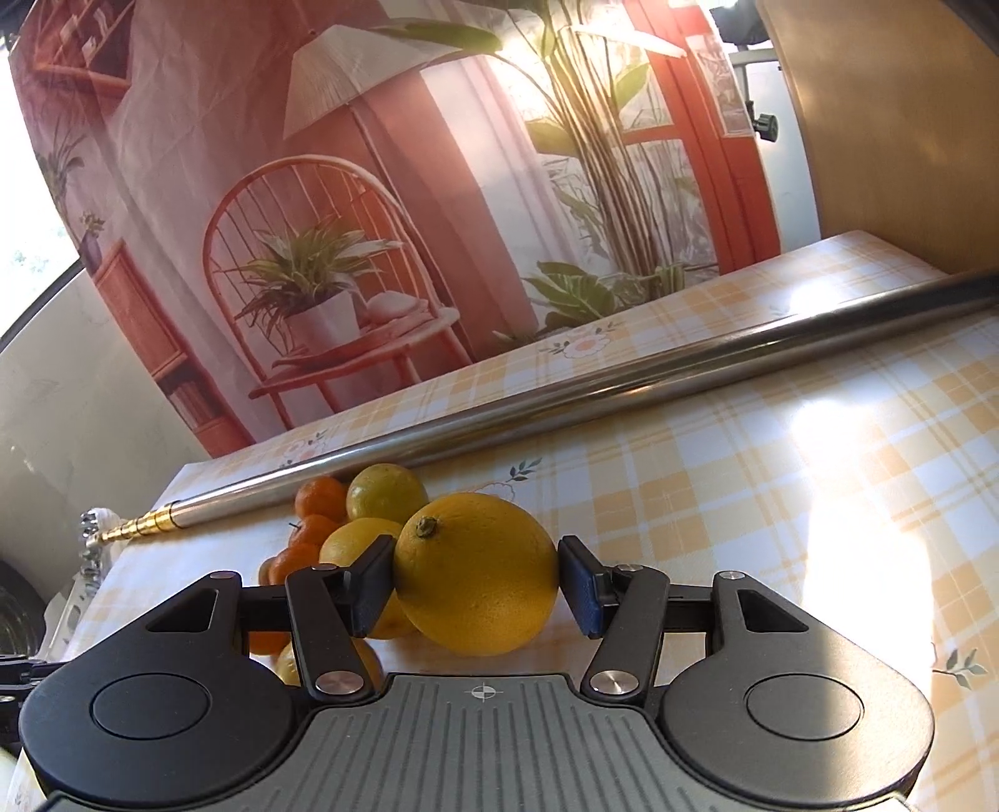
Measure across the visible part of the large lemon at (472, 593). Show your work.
Actual span ≈ 4.7 cm
Edges: (465, 656), (485, 494)
Apparent span = sqrt((485 - 465)^2 + (656 - 494)^2) = 163 px
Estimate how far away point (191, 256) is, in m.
0.693
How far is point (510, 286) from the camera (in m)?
0.666
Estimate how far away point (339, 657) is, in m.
0.065
